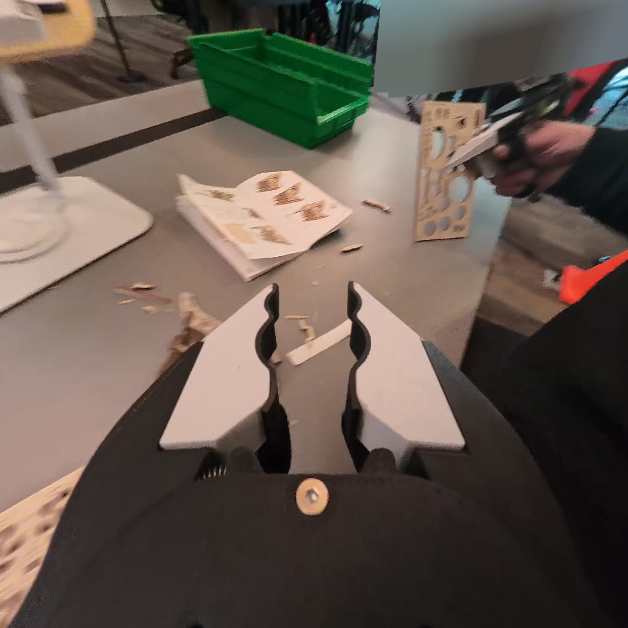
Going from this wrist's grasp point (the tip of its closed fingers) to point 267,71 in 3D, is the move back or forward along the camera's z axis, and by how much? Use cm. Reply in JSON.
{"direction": "forward", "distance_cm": 28.7}

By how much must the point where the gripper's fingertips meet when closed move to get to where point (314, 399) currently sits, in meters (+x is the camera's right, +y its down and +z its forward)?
(0.000, 0.091, 0.081)

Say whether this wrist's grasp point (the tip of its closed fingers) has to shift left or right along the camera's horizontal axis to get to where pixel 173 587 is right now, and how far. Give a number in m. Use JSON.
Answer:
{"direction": "left", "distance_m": 0.021}

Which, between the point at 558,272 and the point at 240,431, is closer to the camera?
the point at 240,431

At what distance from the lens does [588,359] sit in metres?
0.198

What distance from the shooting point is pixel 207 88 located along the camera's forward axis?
0.533 meters

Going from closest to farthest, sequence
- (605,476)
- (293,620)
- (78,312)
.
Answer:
1. (293,620)
2. (605,476)
3. (78,312)

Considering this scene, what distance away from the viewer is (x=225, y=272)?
30.5 centimetres

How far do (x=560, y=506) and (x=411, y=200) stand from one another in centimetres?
41.6

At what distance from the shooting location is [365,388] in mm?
75

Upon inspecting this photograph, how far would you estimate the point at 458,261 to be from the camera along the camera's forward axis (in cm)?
36.4

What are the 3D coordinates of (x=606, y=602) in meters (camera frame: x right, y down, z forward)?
(0.158, 0.156, 0.142)

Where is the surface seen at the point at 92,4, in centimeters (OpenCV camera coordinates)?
(-276.5, -385.9, 328.7)

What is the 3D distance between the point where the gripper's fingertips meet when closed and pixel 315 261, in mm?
187

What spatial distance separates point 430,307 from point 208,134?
1.641 ft

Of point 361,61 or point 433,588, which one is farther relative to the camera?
point 361,61

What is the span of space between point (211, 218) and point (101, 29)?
483.4cm

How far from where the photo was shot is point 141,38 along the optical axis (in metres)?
3.052

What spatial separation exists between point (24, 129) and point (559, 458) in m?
0.550

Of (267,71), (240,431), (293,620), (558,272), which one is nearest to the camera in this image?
(293,620)

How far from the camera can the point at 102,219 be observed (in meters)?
0.325

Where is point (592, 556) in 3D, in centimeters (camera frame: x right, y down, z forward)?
(16.2, 14.1, 15.4)

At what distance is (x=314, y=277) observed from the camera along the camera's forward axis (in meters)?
0.316

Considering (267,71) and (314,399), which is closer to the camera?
(314,399)

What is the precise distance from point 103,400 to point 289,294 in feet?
0.622

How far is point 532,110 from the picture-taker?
31.5 cm

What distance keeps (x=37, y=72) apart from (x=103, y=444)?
3.691 m
